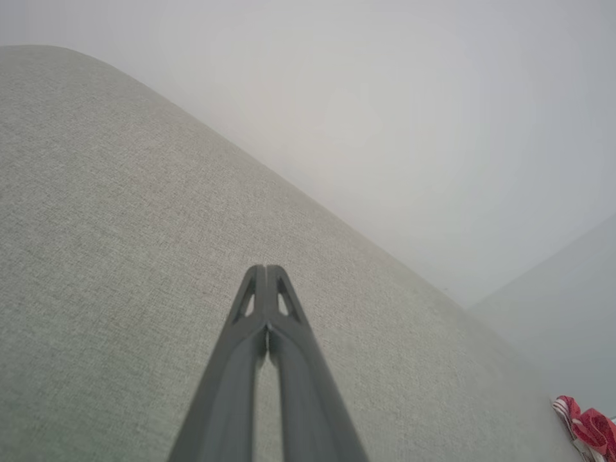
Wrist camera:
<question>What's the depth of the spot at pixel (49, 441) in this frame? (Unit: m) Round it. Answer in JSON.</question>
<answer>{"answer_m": 0.12}</answer>
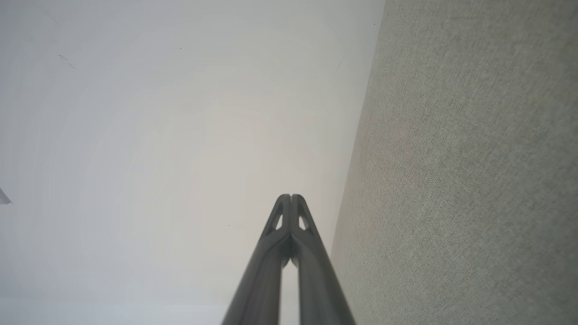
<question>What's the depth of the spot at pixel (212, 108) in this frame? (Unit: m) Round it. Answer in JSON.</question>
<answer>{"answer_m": 0.51}</answer>
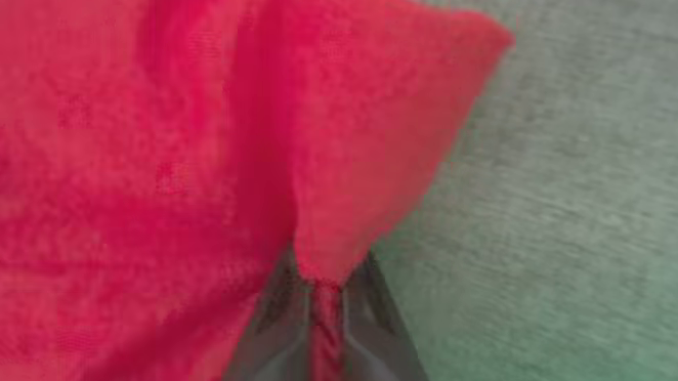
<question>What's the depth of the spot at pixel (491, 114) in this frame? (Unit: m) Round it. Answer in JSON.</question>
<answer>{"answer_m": 0.09}</answer>
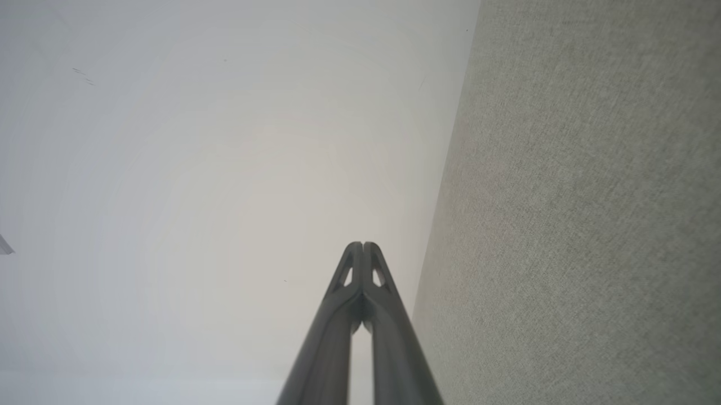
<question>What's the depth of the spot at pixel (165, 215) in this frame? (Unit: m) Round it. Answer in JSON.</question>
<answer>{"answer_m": 0.55}</answer>
